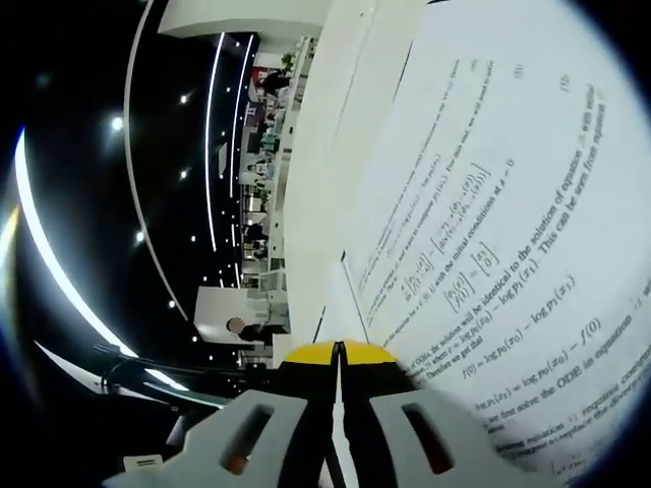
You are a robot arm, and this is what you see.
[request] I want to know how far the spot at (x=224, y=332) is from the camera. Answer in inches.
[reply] 147.8 inches from the camera.
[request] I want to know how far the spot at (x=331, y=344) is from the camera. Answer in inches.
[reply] 4.1 inches from the camera.
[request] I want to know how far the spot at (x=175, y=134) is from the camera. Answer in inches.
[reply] 106.4 inches from the camera.
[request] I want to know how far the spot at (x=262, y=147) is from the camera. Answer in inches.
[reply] 188.0 inches from the camera.
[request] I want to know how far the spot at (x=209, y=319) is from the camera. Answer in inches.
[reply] 146.4 inches from the camera.
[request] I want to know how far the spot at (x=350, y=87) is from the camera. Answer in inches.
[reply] 7.0 inches from the camera.
